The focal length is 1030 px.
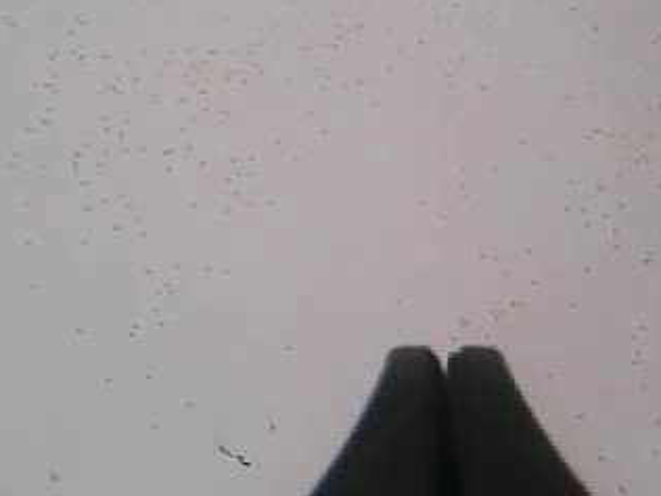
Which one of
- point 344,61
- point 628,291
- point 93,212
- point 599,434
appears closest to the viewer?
point 599,434

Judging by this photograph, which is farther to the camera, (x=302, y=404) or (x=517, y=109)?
(x=517, y=109)

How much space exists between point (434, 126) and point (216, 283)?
127 millimetres

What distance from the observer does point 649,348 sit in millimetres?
403

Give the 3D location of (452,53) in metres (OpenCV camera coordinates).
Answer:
(0.061, -0.097, 0.505)

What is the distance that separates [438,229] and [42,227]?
168mm

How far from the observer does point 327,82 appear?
0.50 metres

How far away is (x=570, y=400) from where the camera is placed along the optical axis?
39.2 cm

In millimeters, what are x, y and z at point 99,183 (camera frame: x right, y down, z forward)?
(-101, -29, 467)

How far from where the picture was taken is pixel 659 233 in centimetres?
43.5

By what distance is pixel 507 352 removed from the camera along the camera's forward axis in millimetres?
405

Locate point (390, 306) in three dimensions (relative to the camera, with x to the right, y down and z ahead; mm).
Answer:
(24, 24, 421)

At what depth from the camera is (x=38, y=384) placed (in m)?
0.41

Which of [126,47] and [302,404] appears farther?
[126,47]

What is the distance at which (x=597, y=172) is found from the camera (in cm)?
45.6

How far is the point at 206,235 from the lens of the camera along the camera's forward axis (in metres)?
0.45

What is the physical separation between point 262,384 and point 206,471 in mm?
38

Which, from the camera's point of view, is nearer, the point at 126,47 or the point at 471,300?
the point at 471,300

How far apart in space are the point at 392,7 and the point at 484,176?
4.83 inches

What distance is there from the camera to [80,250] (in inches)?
17.56

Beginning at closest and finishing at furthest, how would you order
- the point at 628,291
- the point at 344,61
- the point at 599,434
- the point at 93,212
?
the point at 599,434 → the point at 628,291 → the point at 93,212 → the point at 344,61

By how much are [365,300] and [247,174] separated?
0.09 meters

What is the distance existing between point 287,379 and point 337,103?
0.15m
